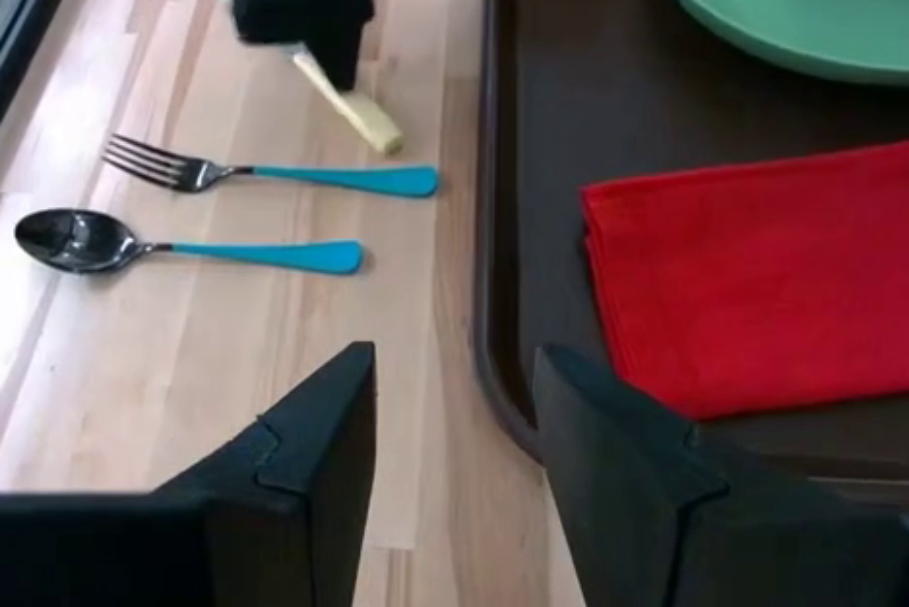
Operator: Where, right or left, would the tray at (621, 97) be in a left-right mirrored copy of the picture?
Robot: left
Operator: Bucketing x into two bins where bin 0 is the left half, which does the part of the tray at (621, 97) fall in, column 0 or column 1?
Robot: column 1
